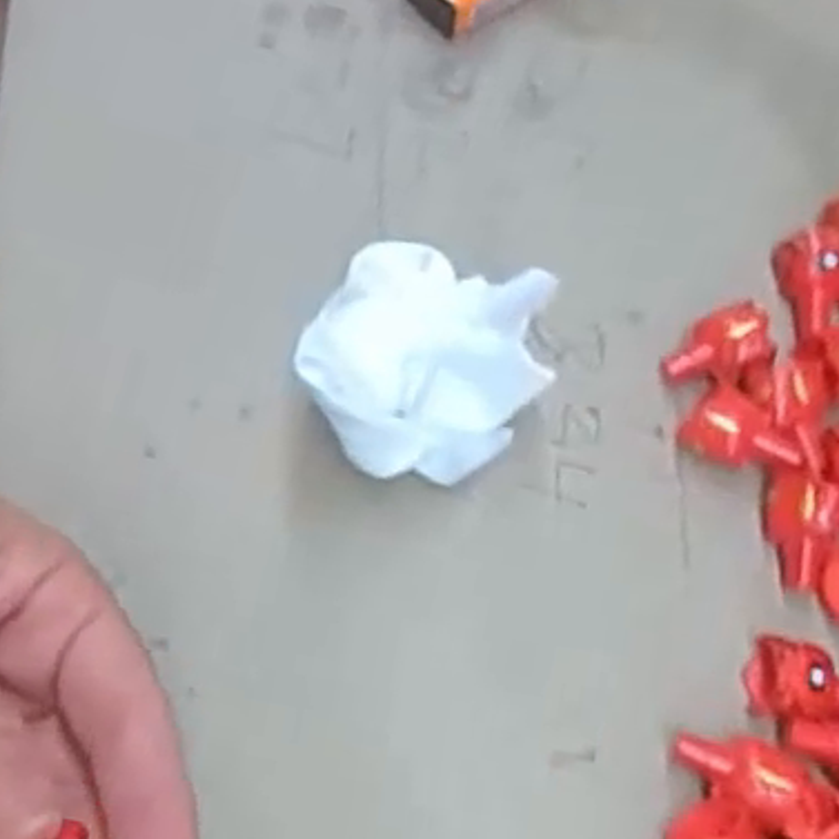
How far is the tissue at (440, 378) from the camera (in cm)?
29.5
